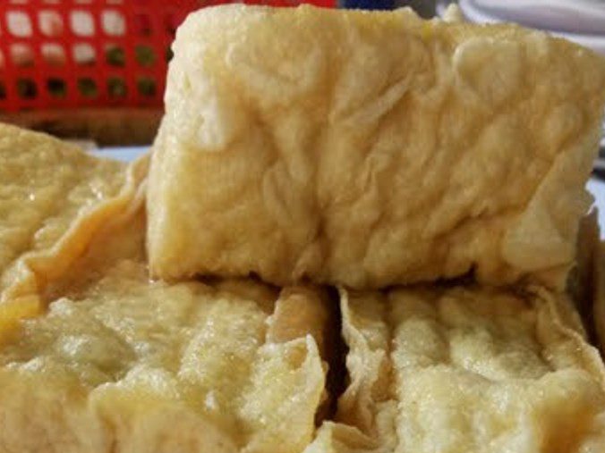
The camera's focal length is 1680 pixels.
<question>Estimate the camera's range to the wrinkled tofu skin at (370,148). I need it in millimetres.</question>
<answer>239</answer>
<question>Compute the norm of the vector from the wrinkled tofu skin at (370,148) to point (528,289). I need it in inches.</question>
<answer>1.3</answer>
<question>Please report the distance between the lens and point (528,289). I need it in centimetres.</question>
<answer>25.3</answer>
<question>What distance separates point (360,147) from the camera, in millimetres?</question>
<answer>238</answer>
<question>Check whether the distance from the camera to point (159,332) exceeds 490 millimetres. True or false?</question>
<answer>False</answer>
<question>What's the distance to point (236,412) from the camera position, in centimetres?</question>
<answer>21.0</answer>
